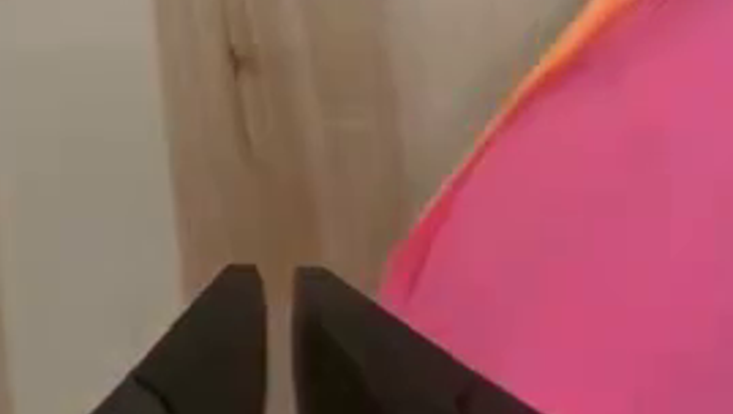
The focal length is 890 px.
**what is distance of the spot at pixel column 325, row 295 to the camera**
It's about 9.8 centimetres away.

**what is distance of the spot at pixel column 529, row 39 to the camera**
It's about 14.4 centimetres away.

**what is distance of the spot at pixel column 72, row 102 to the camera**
It's about 15.0 centimetres away.

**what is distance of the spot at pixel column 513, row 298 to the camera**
It's about 14.3 centimetres away.

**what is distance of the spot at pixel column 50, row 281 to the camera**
It's about 15.5 centimetres away.

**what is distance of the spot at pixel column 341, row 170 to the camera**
It's about 14.9 centimetres away.

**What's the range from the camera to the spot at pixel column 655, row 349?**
It's 14.2 centimetres away.

